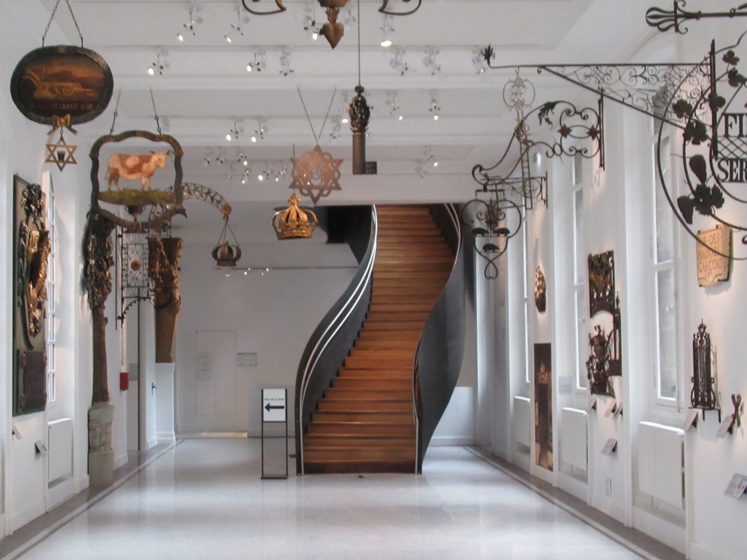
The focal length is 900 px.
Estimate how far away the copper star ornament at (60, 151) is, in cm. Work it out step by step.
Edge pixels: (60, 132), (60, 171)
Actual span ~ 27.9 cm
Span in the image = 171 - 132 = 39 px
Depth = focal length * actual span / span in the image = 900 * 27.9 / 39 = 643.8 cm
